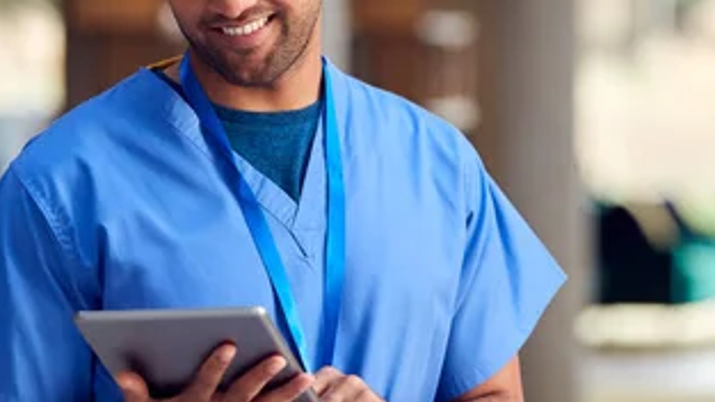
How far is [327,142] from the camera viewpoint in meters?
2.19

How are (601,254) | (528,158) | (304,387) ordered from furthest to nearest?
(601,254), (528,158), (304,387)

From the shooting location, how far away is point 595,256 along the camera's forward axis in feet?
46.1

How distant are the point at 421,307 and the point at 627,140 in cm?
1502

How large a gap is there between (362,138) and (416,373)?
210 mm

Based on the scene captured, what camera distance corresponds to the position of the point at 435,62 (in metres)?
13.2

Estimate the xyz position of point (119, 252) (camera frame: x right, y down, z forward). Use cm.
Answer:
(-19, 4, 209)

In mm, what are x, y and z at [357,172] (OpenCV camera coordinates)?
(0, -24, 2202)

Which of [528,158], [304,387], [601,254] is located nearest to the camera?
[304,387]

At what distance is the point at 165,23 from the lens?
11.1m

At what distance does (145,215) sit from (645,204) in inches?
521

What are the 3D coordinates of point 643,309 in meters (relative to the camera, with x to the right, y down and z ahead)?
(1.80, 0.68, 16.10)

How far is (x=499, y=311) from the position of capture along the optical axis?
2293mm

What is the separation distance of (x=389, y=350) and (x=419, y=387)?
62mm

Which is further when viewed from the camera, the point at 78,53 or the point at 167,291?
the point at 78,53

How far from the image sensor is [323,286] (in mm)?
2144

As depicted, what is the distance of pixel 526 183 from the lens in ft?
31.9

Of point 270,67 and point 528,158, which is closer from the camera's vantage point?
point 270,67

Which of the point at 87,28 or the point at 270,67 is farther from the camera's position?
the point at 87,28

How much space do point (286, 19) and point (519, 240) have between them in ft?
1.23

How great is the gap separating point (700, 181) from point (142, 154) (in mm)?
15111

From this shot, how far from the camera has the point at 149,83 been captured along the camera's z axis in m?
2.19

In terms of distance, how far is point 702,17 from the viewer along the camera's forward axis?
17.4 metres
